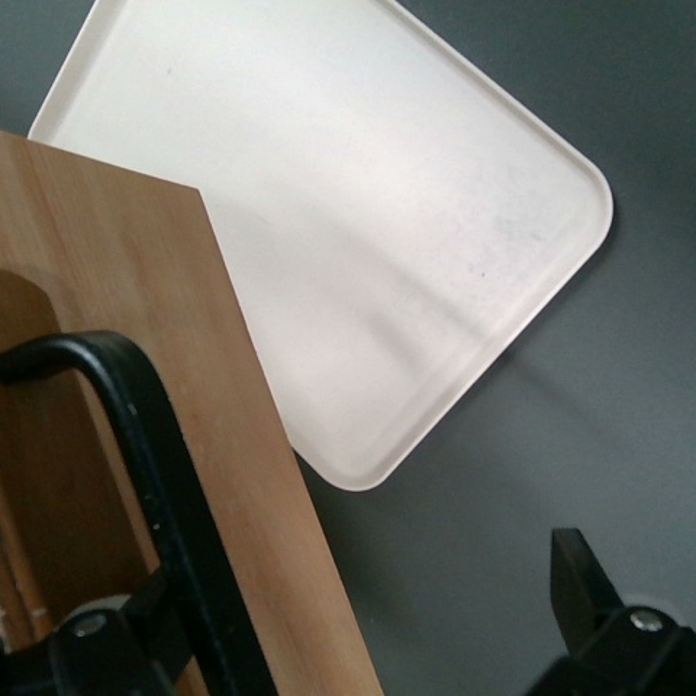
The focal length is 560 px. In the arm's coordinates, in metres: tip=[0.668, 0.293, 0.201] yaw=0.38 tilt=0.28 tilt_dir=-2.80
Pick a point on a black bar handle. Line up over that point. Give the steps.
Black bar handle: pixel (148, 464)
Going straight down, the gripper lands at: (493, 391)
Offset right in the picture ≈ -0.027 m
Offset up in the picture ≈ 0.037 m (measured in the arm's xy plane; from this camera angle, the point appears below the landing spot)
Picture right, in the arm's axes = (cos(yaw), sin(yaw)) = (cos(0.38), sin(0.38)) = (0.929, 0.371)
Picture up, in the arm's axes = (-sin(yaw), cos(yaw)) = (-0.371, 0.929)
Move = offset right * picture right + offset up * picture up = -0.027 * (0.929, 0.371) + 0.037 * (-0.371, 0.929) = (-0.039, 0.024) m
Goal = tip + move = (0.668, 0.293) + (-0.039, 0.024) = (0.629, 0.317) m
Distance to move = sqrt((-0.039)^2 + 0.024^2) = 0.046 m
Lined up already (within 0.02 m)? 0.046 >= 0.02, so no
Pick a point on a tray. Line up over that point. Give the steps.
Tray: pixel (337, 218)
Going straight down, the gripper lands at: (493, 391)
Offset right in the picture ≈ -0.103 m
Offset up in the picture ≈ 0.113 m
Picture right, in the arm's axes = (cos(yaw), sin(yaw)) = (cos(0.38), sin(0.38)) = (0.929, 0.371)
Picture up, in the arm's axes = (-sin(yaw), cos(yaw)) = (-0.371, 0.929)
Move = offset right * picture right + offset up * picture up = -0.103 * (0.929, 0.371) + 0.113 * (-0.371, 0.929) = (-0.138, 0.067) m
Goal = tip + move = (0.668, 0.293) + (-0.138, 0.067) = (0.530, 0.360) m
Distance to move = sqrt((-0.138)^2 + 0.067^2) = 0.153 m
Lined up already (within 0.02 m)? 0.153 >= 0.02, so no
